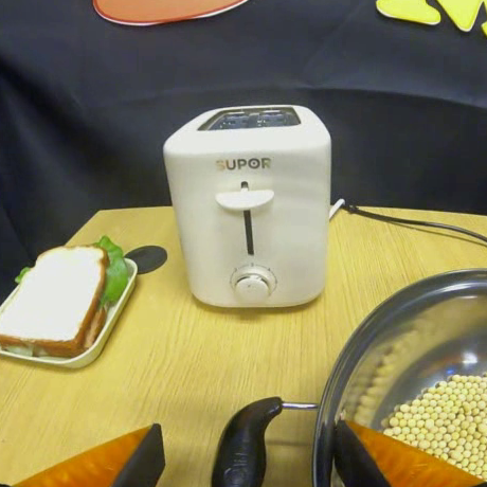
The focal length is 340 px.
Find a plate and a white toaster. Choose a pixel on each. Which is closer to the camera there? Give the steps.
Plate: at (85, 357), depth ≈ 23.0 cm
White toaster: at (250, 154), depth ≈ 19.5 cm
Compare the depths: 19.5 < 23.0
Closer to the camera: white toaster
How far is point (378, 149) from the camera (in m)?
0.47
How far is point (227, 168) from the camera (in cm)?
20.0
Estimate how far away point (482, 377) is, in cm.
19.8
